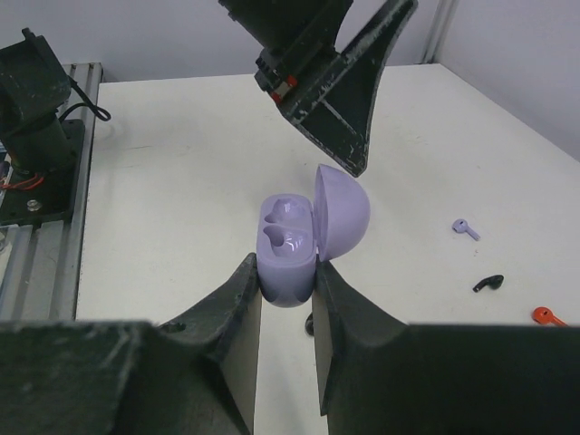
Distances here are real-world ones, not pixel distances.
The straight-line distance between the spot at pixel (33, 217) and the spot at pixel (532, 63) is 30.5 inches.
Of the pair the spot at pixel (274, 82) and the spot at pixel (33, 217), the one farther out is the spot at pixel (33, 217).
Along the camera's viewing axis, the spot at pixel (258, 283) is 4.7 inches out.
